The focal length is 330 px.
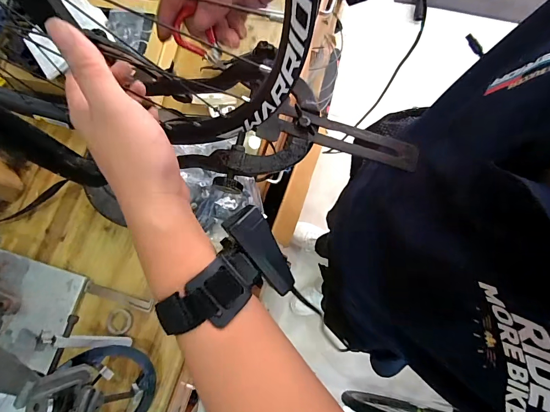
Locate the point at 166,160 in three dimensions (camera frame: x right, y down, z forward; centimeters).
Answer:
(-6.9, -2.9, 21.1)

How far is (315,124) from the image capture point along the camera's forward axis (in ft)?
1.040

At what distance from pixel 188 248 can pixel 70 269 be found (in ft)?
1.845

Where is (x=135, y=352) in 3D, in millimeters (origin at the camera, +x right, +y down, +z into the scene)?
(-241, 254, 569)

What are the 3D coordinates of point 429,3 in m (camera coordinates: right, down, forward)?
(0.862, -1.132, 1.842)

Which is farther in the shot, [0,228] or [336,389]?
[336,389]

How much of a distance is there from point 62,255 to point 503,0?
8.002ft

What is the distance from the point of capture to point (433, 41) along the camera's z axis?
1793 millimetres

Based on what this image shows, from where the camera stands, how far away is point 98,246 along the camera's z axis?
655mm

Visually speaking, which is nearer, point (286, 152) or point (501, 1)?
point (286, 152)

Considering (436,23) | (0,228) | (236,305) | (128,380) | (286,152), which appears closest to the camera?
(236,305)

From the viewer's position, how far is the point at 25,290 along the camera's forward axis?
0.648 metres

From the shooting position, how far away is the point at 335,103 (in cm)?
150.5

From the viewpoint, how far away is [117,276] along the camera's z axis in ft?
2.141

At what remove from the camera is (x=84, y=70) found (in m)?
0.194

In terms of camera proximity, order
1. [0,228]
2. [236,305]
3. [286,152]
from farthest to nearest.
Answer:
1. [0,228]
2. [286,152]
3. [236,305]

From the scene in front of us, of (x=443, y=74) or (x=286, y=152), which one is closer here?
(x=286, y=152)

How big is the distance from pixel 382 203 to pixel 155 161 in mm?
226

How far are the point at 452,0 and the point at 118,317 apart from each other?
2264 millimetres

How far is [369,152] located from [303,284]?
3.593ft

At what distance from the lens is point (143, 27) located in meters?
0.684

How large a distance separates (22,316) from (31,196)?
23.4 centimetres

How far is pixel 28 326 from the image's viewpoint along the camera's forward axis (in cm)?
62.7
